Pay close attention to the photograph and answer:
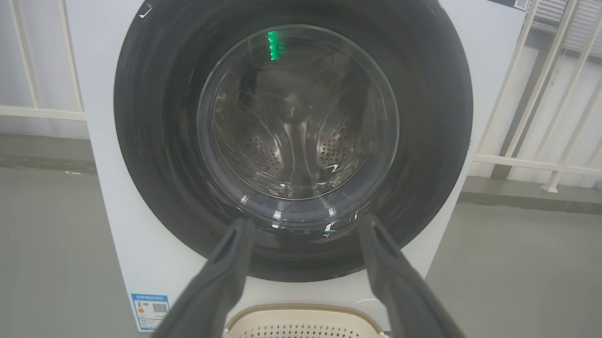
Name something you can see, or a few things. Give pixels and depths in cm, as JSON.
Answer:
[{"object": "perforated steel drum", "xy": [297, 147], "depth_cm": 44.3}]

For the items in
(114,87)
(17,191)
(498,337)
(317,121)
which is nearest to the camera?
(114,87)

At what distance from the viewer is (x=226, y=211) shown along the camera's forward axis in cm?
42.6

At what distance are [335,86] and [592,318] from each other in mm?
1005

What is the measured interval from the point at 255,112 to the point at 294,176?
12.3 cm

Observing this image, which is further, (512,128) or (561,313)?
(512,128)

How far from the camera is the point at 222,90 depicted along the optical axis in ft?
1.243

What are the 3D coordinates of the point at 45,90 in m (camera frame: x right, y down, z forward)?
(-0.935, -0.288, 1.001)

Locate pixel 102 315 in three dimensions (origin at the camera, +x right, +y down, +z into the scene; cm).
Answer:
(-43.3, 31.8, 58.7)

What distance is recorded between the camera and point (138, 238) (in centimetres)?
45.0

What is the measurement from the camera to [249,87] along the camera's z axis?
1.280 feet

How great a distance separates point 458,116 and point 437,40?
0.329 ft

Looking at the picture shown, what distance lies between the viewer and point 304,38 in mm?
348

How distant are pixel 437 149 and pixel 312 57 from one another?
0.212 meters

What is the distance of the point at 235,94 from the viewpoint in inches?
15.35

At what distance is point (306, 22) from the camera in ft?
1.072

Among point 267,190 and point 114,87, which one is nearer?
point 114,87

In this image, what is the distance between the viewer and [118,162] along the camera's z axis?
39.5 centimetres
